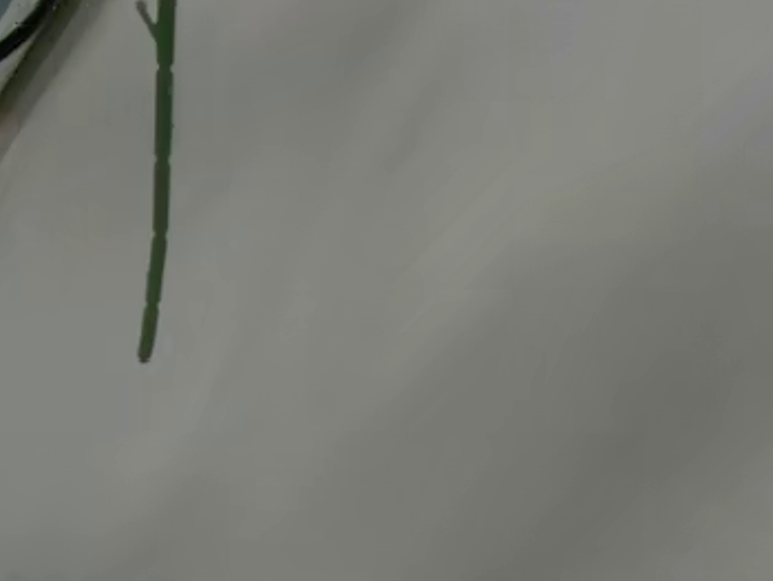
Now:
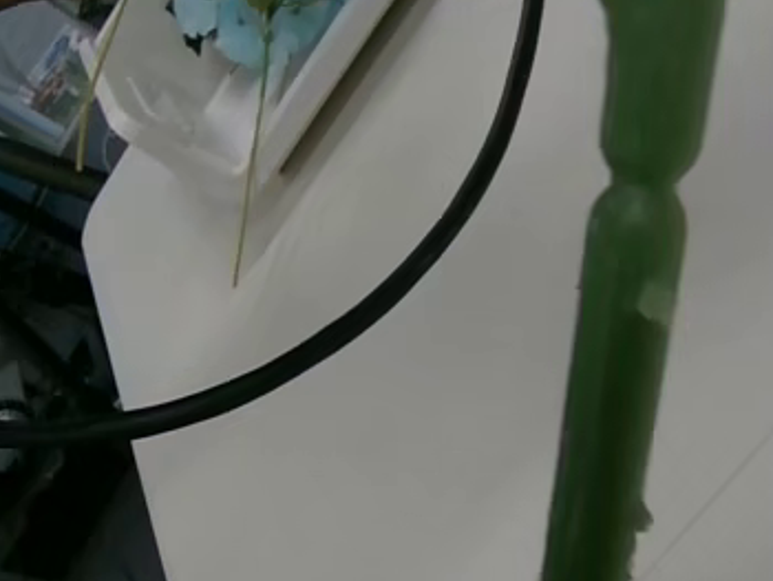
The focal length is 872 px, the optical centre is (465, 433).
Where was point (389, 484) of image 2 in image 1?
[99, 396]
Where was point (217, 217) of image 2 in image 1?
out of view
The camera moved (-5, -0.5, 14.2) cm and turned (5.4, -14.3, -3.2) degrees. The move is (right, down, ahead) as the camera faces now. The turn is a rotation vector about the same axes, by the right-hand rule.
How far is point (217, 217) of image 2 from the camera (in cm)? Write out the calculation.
Same point in image 1: out of view, so can't triangulate
Depth ≈ 71.8 cm
